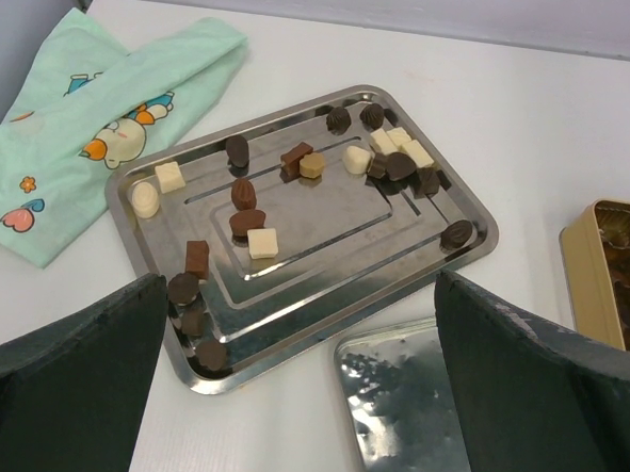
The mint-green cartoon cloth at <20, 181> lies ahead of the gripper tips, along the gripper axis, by 9.1 inches.
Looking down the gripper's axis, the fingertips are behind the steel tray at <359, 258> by 7.2 inches.
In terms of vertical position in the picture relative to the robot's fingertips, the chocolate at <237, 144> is further up.
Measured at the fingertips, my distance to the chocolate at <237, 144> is 14.6 inches.
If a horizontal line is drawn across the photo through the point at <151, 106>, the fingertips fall below it.
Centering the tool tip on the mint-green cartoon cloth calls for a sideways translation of 10.7 inches to the left.
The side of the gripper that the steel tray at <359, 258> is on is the right.
